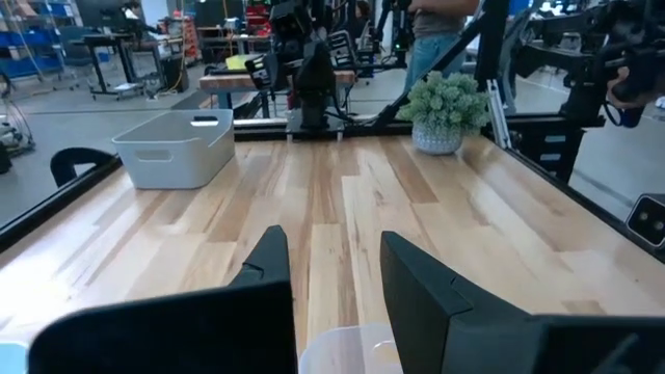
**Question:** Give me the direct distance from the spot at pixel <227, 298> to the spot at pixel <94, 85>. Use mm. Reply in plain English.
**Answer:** The actual distance between the spot at pixel <227, 298> and the spot at pixel <94, 85> is close to 5589 mm.

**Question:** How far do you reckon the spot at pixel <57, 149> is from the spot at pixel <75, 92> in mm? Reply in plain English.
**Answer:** Measured in 3D, the distance from the spot at pixel <57, 149> to the spot at pixel <75, 92> is 1946 mm.

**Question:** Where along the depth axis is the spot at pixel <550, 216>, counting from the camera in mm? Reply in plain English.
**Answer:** The spot at pixel <550, 216> lies at roughly 421 mm from the camera.

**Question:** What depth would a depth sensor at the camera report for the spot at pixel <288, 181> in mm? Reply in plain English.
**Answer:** Along the camera's viewing axis, the spot at pixel <288, 181> is 541 mm out.

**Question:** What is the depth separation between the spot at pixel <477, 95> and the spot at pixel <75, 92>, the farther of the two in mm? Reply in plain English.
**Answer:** Depth-wise, the spot at pixel <75, 92> exceeds the spot at pixel <477, 95> by 3972 mm.

